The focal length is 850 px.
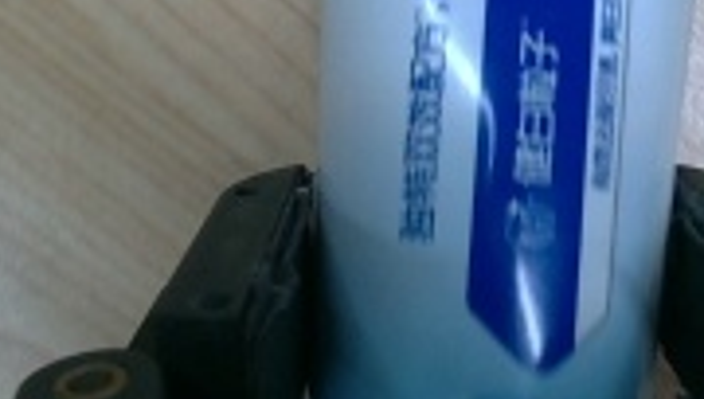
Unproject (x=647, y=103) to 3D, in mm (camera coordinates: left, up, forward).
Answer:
(-26, 9, 74)

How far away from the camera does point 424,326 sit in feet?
0.242

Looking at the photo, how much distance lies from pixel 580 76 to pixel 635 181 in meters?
0.011

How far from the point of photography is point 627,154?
0.074m

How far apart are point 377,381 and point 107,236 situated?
6.0cm

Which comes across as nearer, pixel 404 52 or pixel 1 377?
pixel 404 52

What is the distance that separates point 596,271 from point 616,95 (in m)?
0.015

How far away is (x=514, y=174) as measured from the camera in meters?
0.072

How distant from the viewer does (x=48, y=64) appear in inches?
4.83

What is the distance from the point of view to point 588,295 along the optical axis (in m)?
0.072

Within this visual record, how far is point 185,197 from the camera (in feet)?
0.396

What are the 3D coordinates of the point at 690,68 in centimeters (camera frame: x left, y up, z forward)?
(-4.5, 1.7, 11.0)

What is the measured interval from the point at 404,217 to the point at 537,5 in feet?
0.070

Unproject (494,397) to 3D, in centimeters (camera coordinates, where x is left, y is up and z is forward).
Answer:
(-1.2, -1.7, 7.2)

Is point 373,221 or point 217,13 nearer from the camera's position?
point 373,221

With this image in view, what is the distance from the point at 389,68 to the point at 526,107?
0.013m

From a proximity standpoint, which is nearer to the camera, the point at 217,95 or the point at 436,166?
the point at 436,166

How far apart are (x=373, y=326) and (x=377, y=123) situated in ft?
0.059

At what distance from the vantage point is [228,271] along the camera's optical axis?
2.92 inches

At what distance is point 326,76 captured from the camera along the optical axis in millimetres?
81

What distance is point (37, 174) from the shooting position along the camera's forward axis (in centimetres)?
12.4
